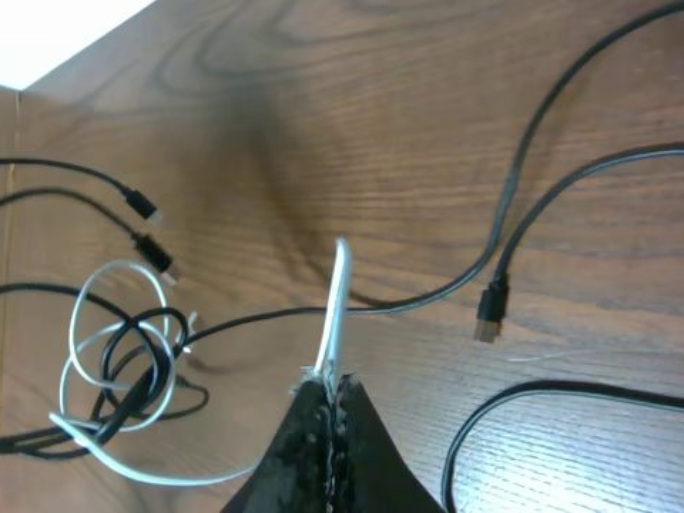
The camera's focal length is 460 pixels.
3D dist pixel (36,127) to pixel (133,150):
37.6 cm
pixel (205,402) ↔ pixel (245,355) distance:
7.8 cm
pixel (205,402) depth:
44.4 cm
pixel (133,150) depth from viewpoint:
55.7 cm
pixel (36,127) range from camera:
78.4 cm
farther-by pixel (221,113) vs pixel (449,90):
14.9 cm
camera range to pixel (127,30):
58.2 cm
